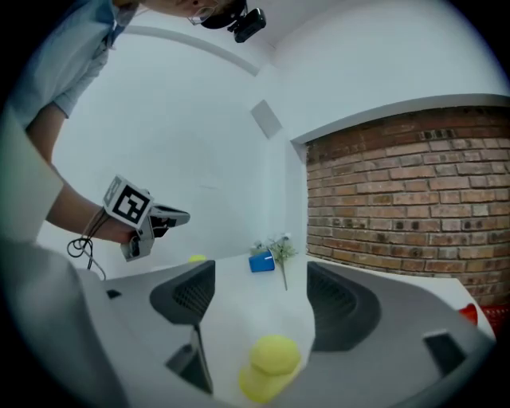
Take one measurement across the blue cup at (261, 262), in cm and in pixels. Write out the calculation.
True size: about 7.8 cm
Edges: (250, 266), (273, 259)
Size in pixels = sqrt((273 - 250)^2 + (266 - 259)^2) = 24 px
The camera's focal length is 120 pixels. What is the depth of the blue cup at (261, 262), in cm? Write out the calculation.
Distance from the camera = focal length * true size / size in pixels = 120 * 7.8 / 24 = 39.0 cm
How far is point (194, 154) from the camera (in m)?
0.52
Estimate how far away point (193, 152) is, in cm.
51.2
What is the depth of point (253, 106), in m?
0.68
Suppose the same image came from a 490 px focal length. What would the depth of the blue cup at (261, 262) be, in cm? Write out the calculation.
Distance from the camera = focal length * true size / size in pixels = 490 * 7.8 / 24 = 159.2 cm
